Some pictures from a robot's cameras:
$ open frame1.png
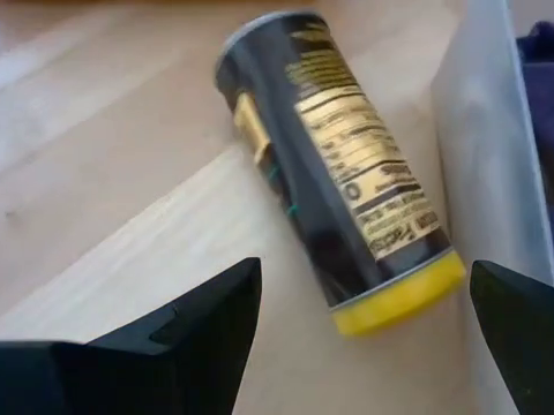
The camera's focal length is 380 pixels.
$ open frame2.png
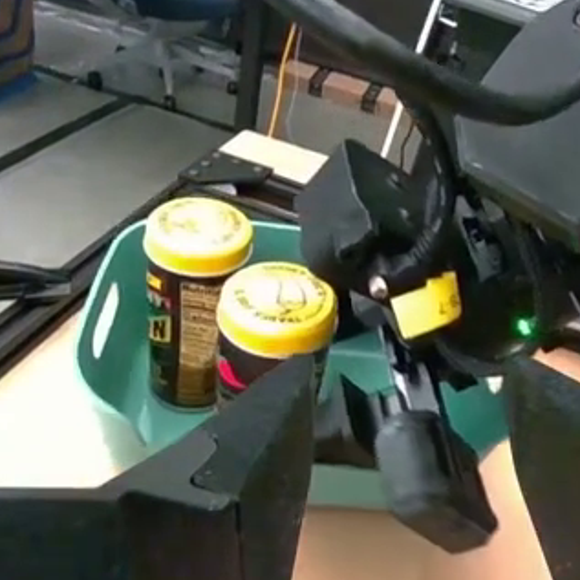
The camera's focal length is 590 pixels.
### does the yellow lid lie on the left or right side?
left

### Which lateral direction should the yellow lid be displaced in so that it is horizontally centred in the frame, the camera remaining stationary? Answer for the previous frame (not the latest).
left

